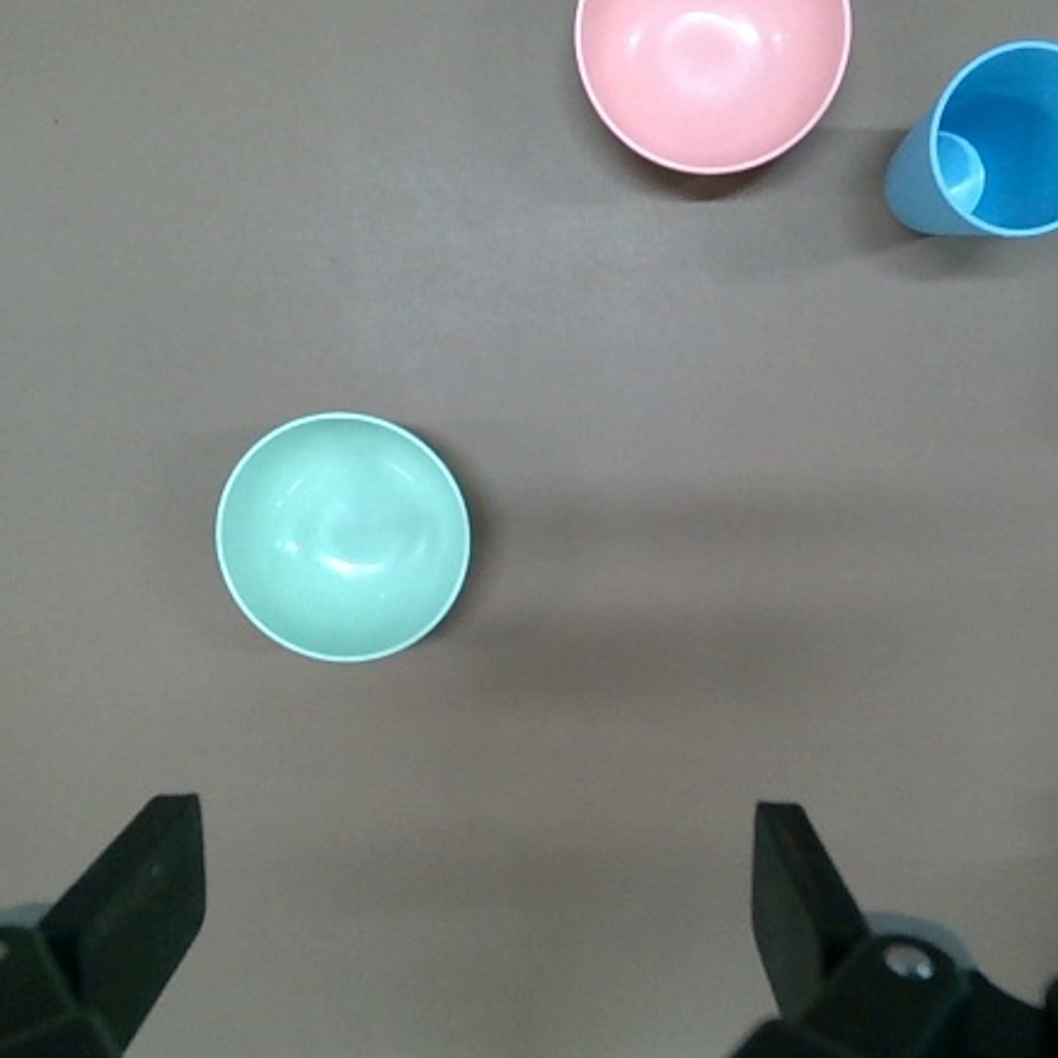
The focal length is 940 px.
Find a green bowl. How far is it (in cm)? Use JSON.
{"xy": [340, 526], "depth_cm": 54.4}
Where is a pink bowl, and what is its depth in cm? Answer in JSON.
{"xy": [713, 18], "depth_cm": 48.9}
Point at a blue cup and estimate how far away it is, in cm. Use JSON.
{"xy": [1013, 151], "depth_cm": 47.6}
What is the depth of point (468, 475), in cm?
54.5
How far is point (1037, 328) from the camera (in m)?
0.522
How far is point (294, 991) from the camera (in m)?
0.595
